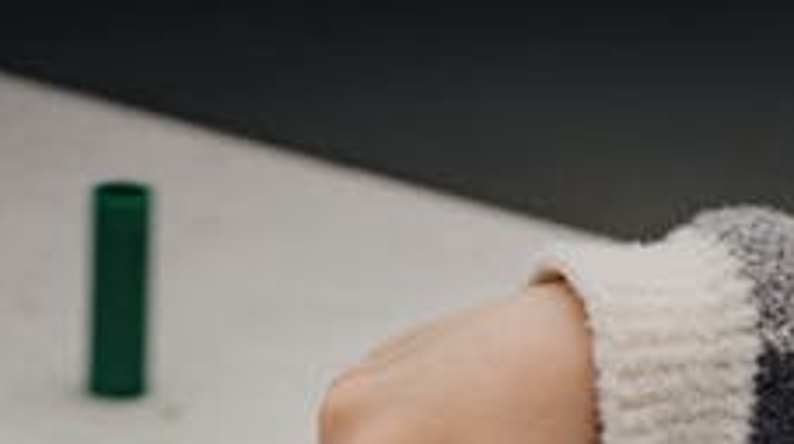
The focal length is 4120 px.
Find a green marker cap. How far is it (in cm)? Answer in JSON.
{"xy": [120, 291], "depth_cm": 101.1}
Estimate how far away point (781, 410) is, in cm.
83.9
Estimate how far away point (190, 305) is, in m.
1.082
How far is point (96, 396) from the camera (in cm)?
101.6
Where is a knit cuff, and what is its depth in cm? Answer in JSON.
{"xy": [662, 379], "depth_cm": 82.7}
